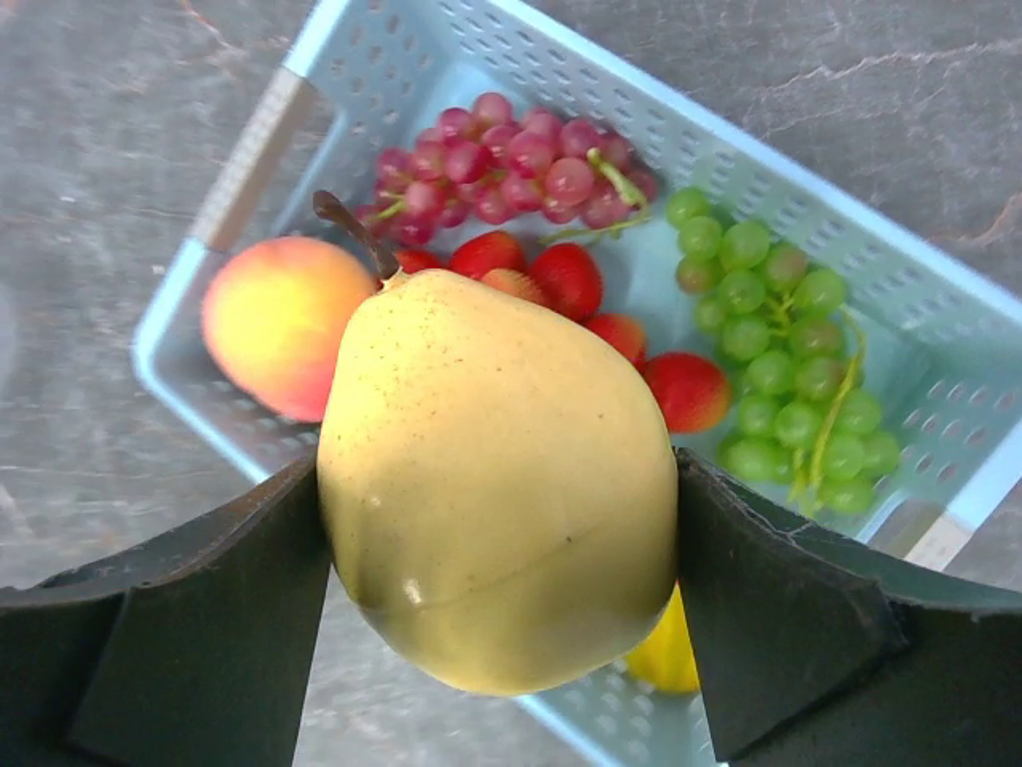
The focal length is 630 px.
1. The yellow pear at (495,464): how wide, in inches? Reply in plain English.
Around 2.7 in across.
2. the depth at the yellow pear at (495,464), in inches? Reply in plain English.
About 4.1 in from the camera.
3. Estimate the real-world distance between the blue basket at (958,320) and the yellow pear at (495,464). Measure in inches. Reply in plain English.
Straight line: 7.8 in.
